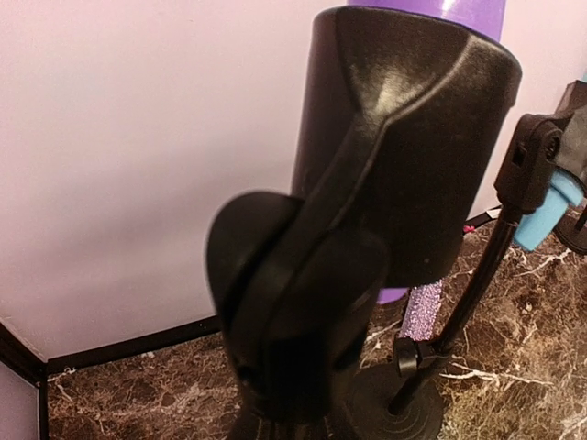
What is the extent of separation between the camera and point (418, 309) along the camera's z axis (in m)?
0.337

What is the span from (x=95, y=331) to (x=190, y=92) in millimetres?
304

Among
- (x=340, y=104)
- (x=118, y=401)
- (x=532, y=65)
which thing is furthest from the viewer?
(x=532, y=65)

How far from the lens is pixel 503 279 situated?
402 mm

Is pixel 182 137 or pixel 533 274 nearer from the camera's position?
pixel 182 137

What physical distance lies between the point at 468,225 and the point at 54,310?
0.637 meters

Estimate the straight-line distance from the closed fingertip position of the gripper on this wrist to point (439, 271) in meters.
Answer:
0.062

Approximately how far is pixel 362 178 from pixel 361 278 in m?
0.015

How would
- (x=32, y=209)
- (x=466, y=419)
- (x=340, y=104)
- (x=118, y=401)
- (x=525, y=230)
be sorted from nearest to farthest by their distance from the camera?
(x=340, y=104) → (x=525, y=230) → (x=32, y=209) → (x=466, y=419) → (x=118, y=401)

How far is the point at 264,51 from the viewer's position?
225 mm

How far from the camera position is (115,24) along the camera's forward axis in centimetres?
16.9

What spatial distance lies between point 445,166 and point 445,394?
345mm

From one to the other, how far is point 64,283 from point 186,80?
0.241 metres

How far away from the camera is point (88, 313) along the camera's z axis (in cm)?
30.5

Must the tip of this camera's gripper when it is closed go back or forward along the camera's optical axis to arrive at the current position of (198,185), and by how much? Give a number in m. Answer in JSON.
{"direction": "forward", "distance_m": 0.181}

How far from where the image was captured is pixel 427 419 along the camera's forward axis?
0.252 metres

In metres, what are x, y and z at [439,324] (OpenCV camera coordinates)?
(0.196, 0.132, 0.355)

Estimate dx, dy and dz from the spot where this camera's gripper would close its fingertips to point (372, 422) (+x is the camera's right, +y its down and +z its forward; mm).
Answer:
(81, 140, 162)

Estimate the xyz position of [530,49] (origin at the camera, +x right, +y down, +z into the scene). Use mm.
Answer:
(378, -265, 333)

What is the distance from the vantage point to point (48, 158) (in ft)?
0.660

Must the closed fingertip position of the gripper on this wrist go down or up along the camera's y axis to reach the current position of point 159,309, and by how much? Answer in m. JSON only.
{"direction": "down", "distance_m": 0.051}

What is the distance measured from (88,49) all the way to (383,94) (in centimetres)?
22.5

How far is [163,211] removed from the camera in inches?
10.82

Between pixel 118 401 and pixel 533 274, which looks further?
pixel 533 274

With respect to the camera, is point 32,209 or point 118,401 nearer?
point 32,209

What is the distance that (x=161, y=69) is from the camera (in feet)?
0.667

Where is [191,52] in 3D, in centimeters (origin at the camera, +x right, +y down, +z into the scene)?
(-7.0, -12.5, 20.4)
